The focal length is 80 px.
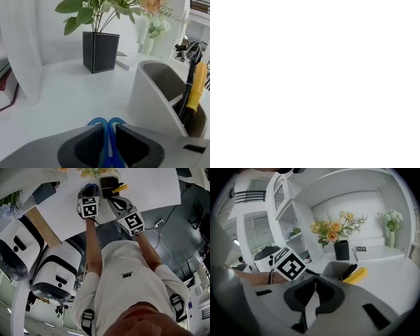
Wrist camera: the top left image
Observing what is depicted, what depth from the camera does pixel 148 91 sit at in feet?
0.280

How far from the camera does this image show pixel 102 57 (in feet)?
0.754

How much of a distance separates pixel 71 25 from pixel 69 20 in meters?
0.013

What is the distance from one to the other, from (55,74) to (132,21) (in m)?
0.253

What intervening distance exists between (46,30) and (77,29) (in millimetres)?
123

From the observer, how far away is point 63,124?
11.2 centimetres

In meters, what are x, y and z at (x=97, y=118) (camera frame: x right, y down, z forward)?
(-0.013, 0.058, 0.125)

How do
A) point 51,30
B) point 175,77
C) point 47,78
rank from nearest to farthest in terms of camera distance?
point 175,77 → point 47,78 → point 51,30

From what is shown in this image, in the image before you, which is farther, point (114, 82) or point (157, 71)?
point (114, 82)

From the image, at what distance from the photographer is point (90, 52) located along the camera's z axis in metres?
0.214

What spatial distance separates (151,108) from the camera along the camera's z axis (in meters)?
0.084

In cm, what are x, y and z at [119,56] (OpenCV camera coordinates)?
(6.7, -13.6, 36.6)

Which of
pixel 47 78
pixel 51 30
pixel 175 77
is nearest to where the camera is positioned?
pixel 175 77

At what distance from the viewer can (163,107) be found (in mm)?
67

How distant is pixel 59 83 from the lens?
0.194 meters

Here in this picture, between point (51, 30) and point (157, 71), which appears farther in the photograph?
point (51, 30)

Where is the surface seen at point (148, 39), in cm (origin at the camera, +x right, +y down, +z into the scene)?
(31.1, -32.4, 47.5)

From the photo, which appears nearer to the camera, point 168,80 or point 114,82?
point 168,80

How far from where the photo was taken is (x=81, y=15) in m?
0.101

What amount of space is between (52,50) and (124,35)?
1.334ft

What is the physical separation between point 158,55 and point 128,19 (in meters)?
0.340

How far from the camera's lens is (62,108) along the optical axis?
0.136 metres

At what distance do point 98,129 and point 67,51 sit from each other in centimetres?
33.8
